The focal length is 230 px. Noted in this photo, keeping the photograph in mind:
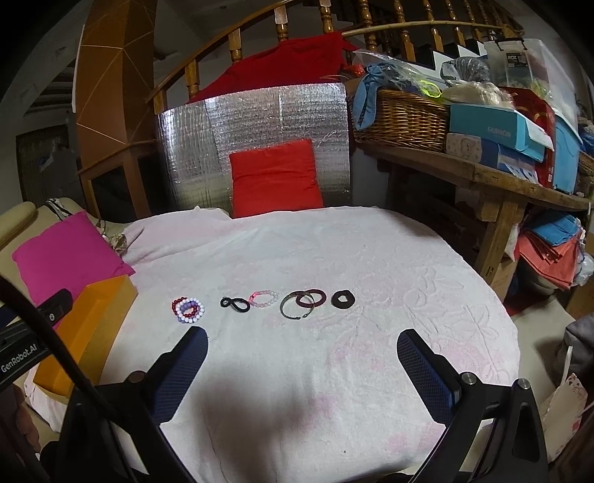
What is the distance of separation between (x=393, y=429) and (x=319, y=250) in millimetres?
459

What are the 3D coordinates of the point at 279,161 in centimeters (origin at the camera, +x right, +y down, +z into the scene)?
(-9.8, -46.9, 99.2)

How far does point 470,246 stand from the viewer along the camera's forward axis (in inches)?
27.03

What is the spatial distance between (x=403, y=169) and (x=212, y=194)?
3.397 feet

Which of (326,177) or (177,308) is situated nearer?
(177,308)

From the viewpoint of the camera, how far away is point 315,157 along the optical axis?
1067 millimetres

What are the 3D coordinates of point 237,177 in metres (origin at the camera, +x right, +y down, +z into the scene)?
(-0.300, -0.404, 1.007)

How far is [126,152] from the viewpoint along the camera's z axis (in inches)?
29.33

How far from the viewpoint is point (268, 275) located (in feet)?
1.699

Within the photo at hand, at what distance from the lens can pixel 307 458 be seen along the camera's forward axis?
0.196 metres

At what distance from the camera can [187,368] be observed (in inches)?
3.26

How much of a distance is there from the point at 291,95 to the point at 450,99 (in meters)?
0.718

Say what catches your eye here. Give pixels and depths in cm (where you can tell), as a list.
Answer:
- wicker basket (405, 119): 61.7 cm
- wooden shelf (483, 175): 37.2 cm
- small dark ring (343, 298)
- twisted black band (233, 304)
- open orange box (83, 331)
- pink bead bracelet (264, 298)

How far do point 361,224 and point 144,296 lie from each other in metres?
0.678

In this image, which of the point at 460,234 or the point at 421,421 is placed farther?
the point at 460,234

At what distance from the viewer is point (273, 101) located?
902mm

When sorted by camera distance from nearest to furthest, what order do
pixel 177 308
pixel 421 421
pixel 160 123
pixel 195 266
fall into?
pixel 421 421, pixel 177 308, pixel 195 266, pixel 160 123

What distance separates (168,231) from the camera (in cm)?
73.3
